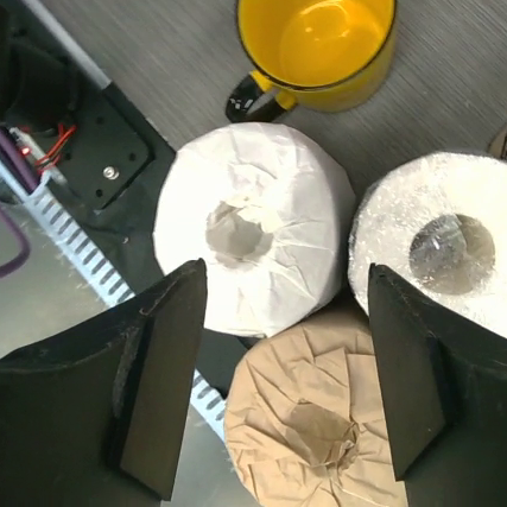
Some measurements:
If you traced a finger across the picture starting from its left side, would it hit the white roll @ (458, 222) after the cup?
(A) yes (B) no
A
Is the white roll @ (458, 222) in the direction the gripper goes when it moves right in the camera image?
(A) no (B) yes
B
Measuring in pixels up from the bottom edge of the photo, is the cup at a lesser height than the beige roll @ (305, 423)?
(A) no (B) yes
A
